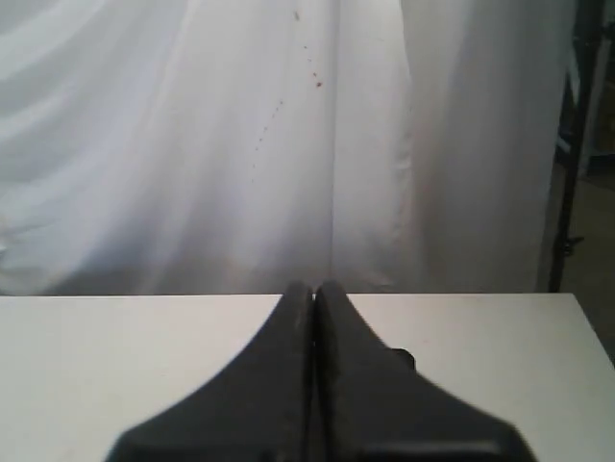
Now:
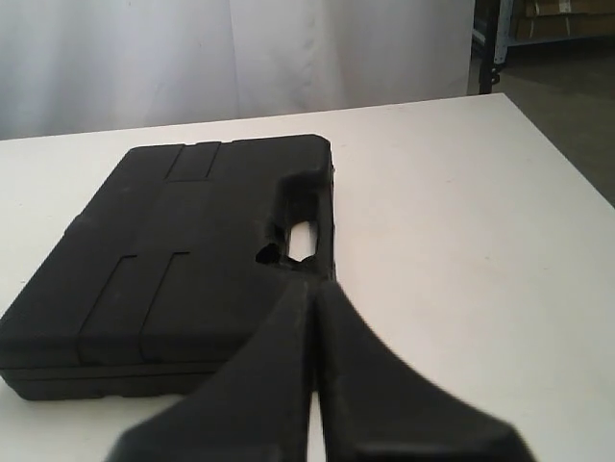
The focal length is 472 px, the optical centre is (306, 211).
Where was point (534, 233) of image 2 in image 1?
out of view
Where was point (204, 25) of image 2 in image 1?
[309, 208]
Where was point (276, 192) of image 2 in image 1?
hidden
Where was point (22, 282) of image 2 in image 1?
out of view
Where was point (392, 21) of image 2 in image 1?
[471, 212]
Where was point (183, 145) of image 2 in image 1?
hidden
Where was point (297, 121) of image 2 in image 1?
[384, 305]
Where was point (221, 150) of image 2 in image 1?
hidden
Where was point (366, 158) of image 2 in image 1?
[446, 362]
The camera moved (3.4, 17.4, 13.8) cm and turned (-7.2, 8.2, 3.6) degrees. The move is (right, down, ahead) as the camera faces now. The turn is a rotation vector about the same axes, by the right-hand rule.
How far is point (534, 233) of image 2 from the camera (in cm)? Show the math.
Match in image 1: out of view, so can't triangulate
Depth ≈ 41.3 cm
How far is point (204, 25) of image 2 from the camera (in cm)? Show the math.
Match in image 1: (309, 208)
Lens distortion: small
Corrected for the turn = (309, 208) rotated by (7.2, -8.2, -3.6) degrees = (239, 150)
Parallax in y = 150 - 25 = 125 px
Pixels from centre = 150 - 211 = -61 px
Depth = (focal length × move down - pixels from centre × move ahead) / parallax = (472 × 17.4 - (-61) × 13.8) / 125 = (8212.8 - (-841.8)) / 125 = 9054.6 / 125 = 72.4 cm
